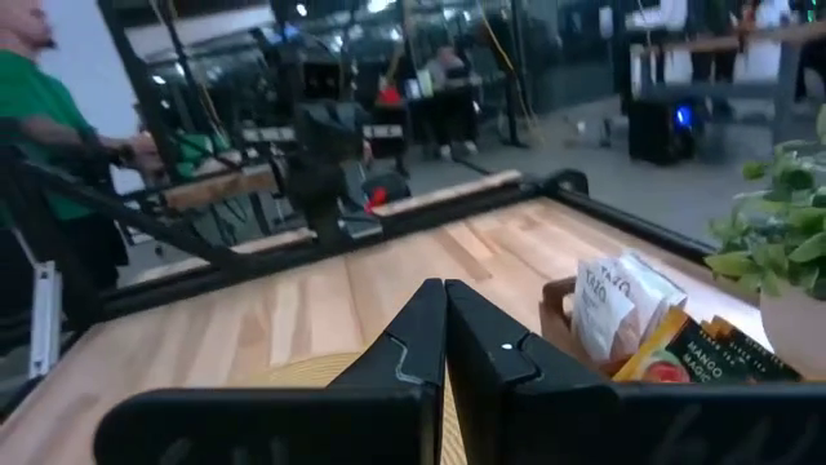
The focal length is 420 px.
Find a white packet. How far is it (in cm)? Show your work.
Position in the image: (603, 308)
Edge pixels: (598, 362), (607, 262)
Apparent span = √((607 − 598)² + (362 − 262)²) = 100 px
Physical span ≈ 7.1 cm
Depth = focal length × physical span ÷ apparent span = 420 × 7.1 ÷ 100 = 29.8 cm
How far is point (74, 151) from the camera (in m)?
1.52
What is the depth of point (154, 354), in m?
0.49
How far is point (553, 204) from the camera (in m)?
0.67
